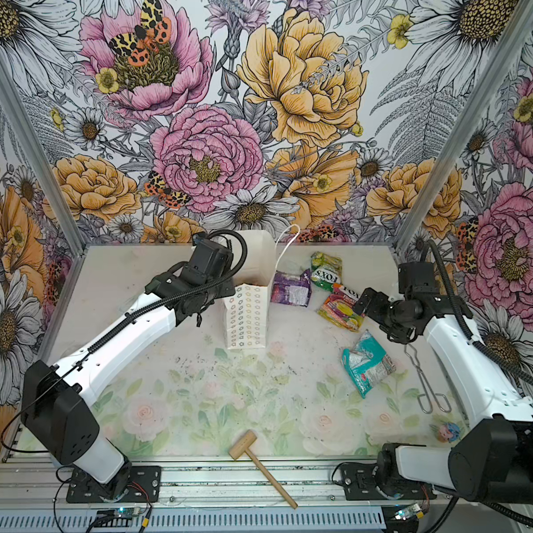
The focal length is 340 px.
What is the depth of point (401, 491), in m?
0.69
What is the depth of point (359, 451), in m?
0.81
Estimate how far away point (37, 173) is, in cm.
100.0
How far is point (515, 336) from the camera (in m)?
0.79
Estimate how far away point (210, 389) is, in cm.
90.4
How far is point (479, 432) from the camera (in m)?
0.42
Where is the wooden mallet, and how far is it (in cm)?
(241, 447), 78.7 cm
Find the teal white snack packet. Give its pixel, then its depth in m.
(367, 363), 0.892 m
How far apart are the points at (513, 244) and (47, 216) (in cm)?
128.0
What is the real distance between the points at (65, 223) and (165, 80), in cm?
59.5
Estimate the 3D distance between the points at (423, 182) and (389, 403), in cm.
69.9
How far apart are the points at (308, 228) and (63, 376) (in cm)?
98.5
